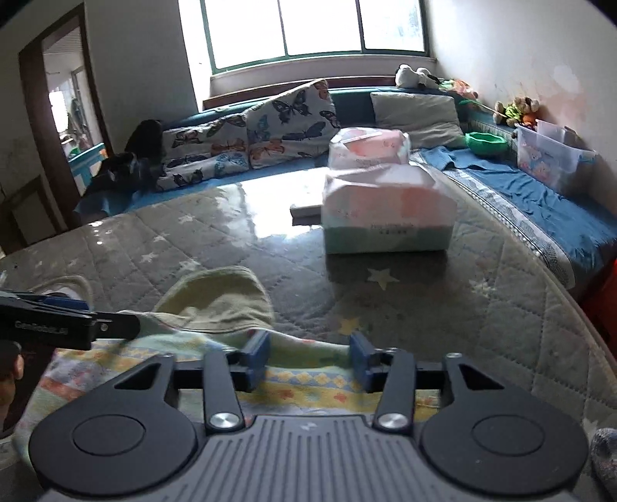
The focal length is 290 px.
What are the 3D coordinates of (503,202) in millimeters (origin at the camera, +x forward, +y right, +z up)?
(904, 757, 255)

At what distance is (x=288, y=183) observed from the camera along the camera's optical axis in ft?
1.39

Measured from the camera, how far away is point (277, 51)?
2.02 meters

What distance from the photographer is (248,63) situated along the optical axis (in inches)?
80.27

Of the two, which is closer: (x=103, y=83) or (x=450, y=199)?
(x=450, y=199)

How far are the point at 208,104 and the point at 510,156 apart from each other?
6.802 feet

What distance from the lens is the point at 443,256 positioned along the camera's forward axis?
0.24 meters

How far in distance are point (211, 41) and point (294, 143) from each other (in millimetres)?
1562

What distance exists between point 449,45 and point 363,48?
790 millimetres

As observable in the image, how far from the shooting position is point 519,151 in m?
1.12

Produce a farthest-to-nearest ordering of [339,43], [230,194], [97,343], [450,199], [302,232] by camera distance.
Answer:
[339,43], [230,194], [302,232], [450,199], [97,343]

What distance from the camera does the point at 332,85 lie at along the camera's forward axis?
1818mm

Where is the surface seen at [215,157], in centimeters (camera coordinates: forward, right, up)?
(155.1, -55.4, 65.5)

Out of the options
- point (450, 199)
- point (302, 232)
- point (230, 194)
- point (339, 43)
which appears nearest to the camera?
point (450, 199)

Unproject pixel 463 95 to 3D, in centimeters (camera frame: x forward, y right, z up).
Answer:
(156.9, 112.1, 124.3)

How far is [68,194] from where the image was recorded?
6.309 feet

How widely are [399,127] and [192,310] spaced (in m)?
1.77

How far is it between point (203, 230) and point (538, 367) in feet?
1.21

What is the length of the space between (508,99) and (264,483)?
85.37 inches

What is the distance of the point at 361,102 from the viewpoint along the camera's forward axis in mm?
1601

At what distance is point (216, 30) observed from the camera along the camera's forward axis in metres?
1.81

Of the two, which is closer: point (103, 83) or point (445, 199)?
point (445, 199)

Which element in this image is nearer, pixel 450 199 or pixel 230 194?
pixel 450 199
